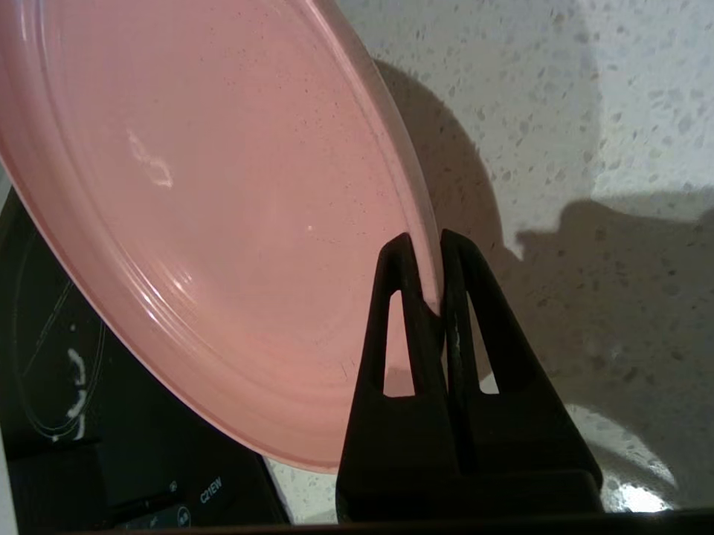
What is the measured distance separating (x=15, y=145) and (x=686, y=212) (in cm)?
26.1

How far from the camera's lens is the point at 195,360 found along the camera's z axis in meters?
0.225

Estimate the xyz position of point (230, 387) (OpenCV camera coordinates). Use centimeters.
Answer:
(-5.5, 5.3, 21.5)

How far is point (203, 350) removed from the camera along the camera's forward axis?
0.737 feet

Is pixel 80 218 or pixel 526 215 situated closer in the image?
pixel 526 215

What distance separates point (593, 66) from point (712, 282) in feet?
0.260

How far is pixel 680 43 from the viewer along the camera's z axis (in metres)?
0.139

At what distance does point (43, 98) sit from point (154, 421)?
188 millimetres

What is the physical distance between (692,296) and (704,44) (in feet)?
0.242

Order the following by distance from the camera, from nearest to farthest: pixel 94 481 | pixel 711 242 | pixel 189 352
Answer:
pixel 711 242 → pixel 189 352 → pixel 94 481

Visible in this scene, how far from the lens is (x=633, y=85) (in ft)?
0.485

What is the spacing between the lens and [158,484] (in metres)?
0.293

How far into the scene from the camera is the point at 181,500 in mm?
276

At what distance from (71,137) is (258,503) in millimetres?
187

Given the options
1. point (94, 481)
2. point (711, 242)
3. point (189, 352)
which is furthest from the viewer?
point (94, 481)

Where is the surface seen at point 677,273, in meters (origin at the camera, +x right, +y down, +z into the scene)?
(0.094, 0.002, 0.135)

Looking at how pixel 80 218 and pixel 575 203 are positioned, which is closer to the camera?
pixel 575 203

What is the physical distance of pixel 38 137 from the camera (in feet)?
0.721

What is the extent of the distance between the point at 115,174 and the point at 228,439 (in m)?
0.139

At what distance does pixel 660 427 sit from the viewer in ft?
0.444

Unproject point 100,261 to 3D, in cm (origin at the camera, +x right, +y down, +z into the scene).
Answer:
(-11.9, -0.3, 23.3)

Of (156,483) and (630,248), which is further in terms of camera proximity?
(156,483)

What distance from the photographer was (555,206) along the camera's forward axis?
0.525 ft
